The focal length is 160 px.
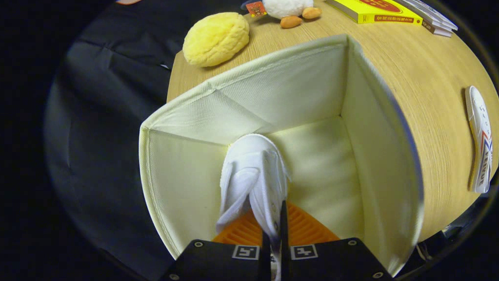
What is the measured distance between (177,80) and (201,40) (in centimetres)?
22.4

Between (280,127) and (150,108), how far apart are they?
0.797 metres

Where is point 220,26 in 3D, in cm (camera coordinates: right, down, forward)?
(-7.1, -25.9, 23.9)

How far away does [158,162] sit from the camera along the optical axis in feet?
0.472

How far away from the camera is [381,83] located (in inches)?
2.29

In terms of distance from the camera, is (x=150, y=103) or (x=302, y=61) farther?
(x=150, y=103)

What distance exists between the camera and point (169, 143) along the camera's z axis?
161 millimetres

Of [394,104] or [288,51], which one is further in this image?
[288,51]

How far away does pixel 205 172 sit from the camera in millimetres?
198

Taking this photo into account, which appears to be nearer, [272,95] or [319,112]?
[272,95]

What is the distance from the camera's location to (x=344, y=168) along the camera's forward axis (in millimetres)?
194

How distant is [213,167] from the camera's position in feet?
0.702

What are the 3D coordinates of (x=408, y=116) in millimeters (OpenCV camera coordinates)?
(248, -44, 155)

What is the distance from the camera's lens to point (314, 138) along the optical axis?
21.4 centimetres

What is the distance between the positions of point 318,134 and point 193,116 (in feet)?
0.545

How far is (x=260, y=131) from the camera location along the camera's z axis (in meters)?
0.219

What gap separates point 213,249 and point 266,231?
41 mm
